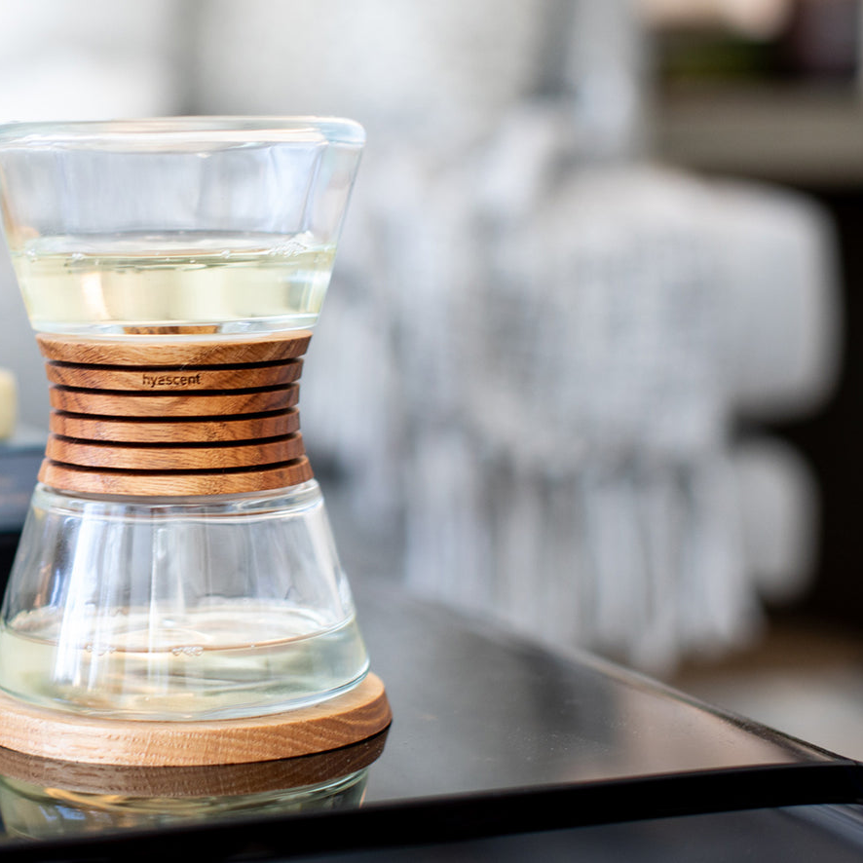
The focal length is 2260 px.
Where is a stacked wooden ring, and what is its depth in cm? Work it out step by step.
Location: (172, 414)
Edge pixels: (54, 418), (295, 414)
Apparent span = sqrt((295 - 54)^2 + (418 - 414)^2) = 241 px
Physical span: about 5.3 cm
Distance = focal length * physical span / apparent span = 2260 * 5.3 / 241 = 49.7 cm
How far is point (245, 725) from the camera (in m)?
0.492
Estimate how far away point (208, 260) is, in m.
0.479
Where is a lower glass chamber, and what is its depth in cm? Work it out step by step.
Location: (176, 607)
Edge pixels: (4, 607), (352, 604)
Apparent span = sqrt((352 - 4)^2 + (607 - 604)^2) = 348 px
Physical span: about 7.6 cm
Distance = focal length * physical span / apparent span = 2260 * 7.6 / 348 = 49.4 cm
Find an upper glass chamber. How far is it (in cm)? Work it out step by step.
Location: (172, 220)
Edge pixels: (4, 227), (341, 216)
Apparent span = sqrt((341 - 4)^2 + (227 - 216)^2) = 337 px
Physical span: about 7.2 cm
Distance = focal length * physical span / apparent span = 2260 * 7.2 / 337 = 48.3 cm
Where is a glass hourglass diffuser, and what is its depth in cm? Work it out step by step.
Location: (174, 418)
Edge pixels: (174, 118), (174, 718)
Apparent span = 718 - 118 = 600 px
Physical span: about 13.0 cm
Distance = focal length * physical span / apparent span = 2260 * 13.0 / 600 = 49.0 cm
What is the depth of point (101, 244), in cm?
48.7
